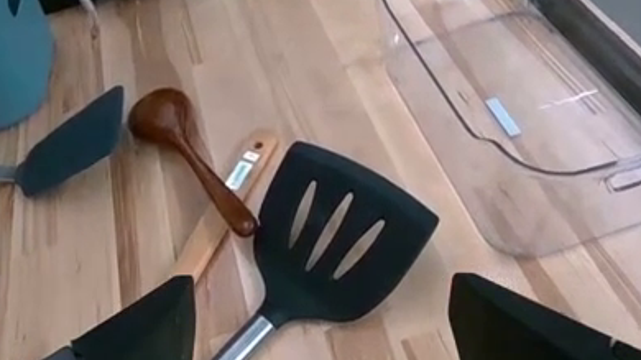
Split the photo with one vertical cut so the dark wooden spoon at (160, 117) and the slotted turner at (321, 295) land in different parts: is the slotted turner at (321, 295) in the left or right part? Right.
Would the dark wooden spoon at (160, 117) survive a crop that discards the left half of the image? No.
